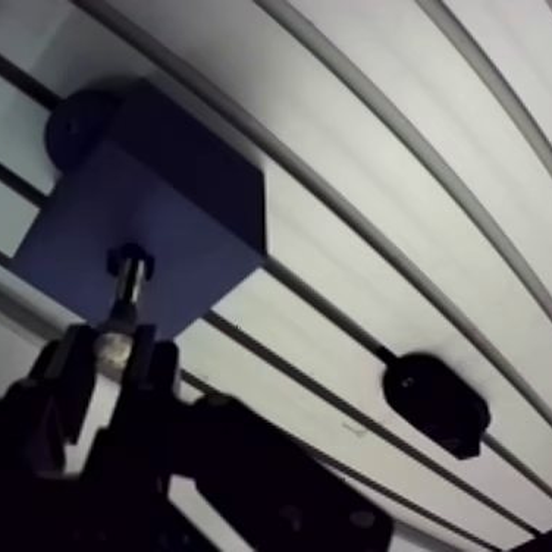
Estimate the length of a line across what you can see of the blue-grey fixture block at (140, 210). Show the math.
Actual size ≈ 9.6 cm
Edge pixels: (66, 306), (204, 129)
Apparent size = sqrt((204 - 66)^2 + (306 - 129)^2) = 224 px
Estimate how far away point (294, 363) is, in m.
0.345
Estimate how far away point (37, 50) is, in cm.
22.9
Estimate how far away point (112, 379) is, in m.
0.352
